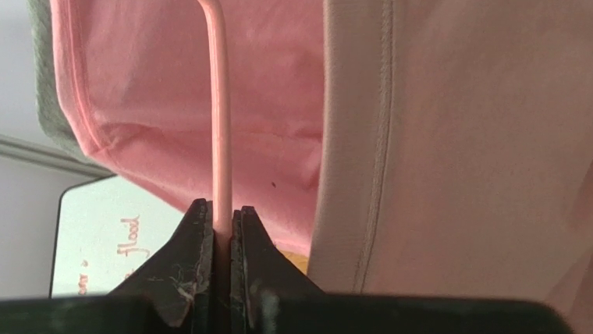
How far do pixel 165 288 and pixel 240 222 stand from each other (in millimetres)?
43

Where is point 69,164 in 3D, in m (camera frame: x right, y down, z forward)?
(-0.457, -0.005, 0.964)

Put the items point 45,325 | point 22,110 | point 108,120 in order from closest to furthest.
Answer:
point 45,325 < point 108,120 < point 22,110

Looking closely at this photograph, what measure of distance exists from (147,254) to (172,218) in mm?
69

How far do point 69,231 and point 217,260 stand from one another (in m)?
0.843

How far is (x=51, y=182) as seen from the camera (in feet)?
3.077

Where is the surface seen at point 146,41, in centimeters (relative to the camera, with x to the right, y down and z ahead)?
(-8.2, -6.8, 26.5)

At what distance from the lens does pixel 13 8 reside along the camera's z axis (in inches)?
25.39

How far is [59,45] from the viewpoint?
25.0cm

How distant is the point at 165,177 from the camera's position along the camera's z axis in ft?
0.906

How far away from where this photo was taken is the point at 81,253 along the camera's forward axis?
82.0 cm

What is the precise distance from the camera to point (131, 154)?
26.9cm

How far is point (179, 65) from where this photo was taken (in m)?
0.278

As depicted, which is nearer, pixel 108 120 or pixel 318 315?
pixel 318 315

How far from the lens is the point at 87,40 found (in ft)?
0.831

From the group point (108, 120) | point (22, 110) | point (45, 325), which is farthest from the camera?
point (22, 110)

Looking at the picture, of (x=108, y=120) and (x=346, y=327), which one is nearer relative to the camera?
(x=346, y=327)

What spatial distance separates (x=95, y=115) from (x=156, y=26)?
0.192 feet

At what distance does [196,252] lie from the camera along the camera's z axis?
0.102 meters

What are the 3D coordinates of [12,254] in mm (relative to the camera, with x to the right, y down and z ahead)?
(-500, 156, 829)

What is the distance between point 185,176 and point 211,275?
0.622ft
